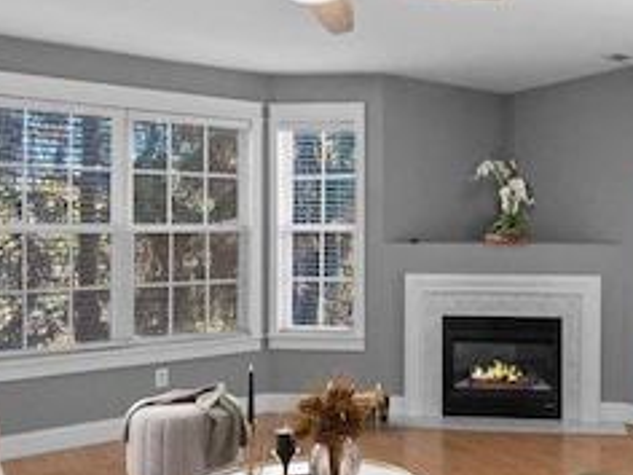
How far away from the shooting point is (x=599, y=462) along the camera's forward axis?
14.3ft

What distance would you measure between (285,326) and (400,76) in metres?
2.02

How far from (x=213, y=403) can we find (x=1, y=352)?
4.67 feet

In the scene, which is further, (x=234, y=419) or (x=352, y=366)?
(x=352, y=366)

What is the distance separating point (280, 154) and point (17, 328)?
200 centimetres

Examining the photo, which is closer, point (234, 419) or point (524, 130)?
point (234, 419)

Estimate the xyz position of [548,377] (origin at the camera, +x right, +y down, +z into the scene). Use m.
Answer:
(1.63, 0.98, 5.27)

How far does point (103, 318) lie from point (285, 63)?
6.67 feet

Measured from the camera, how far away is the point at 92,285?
542cm

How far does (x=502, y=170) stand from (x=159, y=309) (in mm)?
2651

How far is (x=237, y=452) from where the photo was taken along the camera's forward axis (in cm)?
457

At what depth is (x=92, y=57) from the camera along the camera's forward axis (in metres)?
5.32

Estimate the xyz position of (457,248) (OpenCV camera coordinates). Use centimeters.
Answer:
(103, 8, 551)

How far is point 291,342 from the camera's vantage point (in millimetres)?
5863

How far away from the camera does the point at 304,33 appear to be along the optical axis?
4.56m

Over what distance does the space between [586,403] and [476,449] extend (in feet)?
2.95

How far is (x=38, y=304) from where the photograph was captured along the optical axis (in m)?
5.28

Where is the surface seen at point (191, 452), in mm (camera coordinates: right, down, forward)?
(-605, 1125, 4385)

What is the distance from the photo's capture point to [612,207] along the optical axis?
17.2 ft

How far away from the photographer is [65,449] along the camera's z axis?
5280 millimetres
